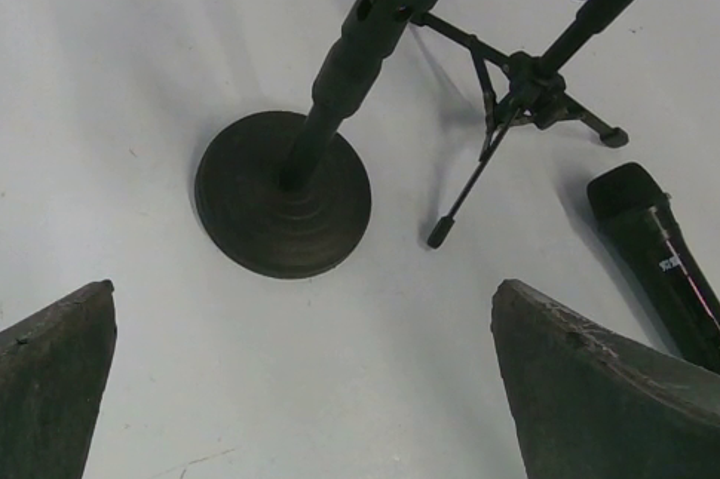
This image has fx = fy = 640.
The black microphone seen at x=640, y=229 is located 14 in from the end effector's fingertips.
